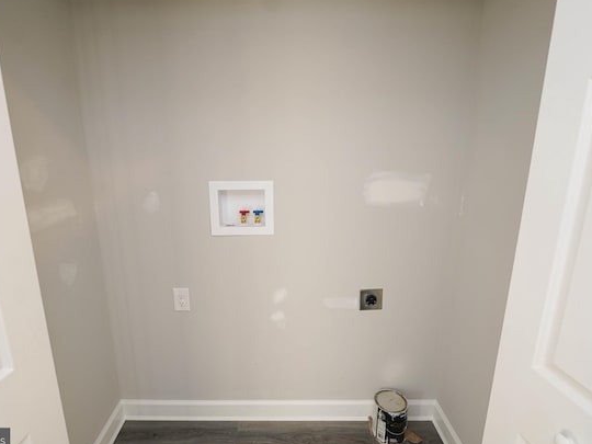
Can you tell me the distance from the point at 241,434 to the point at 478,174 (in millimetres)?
1788

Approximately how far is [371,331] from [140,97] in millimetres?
1643

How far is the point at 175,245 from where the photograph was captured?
5.02 ft

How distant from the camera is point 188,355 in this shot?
5.47ft

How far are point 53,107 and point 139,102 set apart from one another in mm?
332

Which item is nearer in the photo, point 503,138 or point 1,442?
point 1,442

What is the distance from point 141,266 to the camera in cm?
155

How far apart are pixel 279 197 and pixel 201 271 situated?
0.56 metres

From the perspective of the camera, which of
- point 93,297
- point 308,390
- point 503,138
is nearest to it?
point 503,138

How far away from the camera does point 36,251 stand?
3.56ft

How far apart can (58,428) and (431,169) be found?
1671 millimetres

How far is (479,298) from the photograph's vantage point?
141 cm

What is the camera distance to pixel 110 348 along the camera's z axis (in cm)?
161

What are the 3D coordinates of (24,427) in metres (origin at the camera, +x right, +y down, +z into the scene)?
(-0.63, 0.48, 0.69)

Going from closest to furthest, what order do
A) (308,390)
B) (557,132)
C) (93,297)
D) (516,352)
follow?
(557,132)
(516,352)
(93,297)
(308,390)

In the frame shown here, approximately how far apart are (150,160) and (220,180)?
0.35 m

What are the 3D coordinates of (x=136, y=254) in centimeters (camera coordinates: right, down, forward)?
(-82, 17, 153)

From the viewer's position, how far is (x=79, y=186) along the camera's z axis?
1.36 meters

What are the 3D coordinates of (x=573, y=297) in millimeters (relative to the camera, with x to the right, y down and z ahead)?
(543, 148, 620)

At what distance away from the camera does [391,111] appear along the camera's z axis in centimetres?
143

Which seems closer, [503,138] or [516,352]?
[516,352]

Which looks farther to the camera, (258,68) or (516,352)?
(258,68)

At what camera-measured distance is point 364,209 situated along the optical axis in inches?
59.9
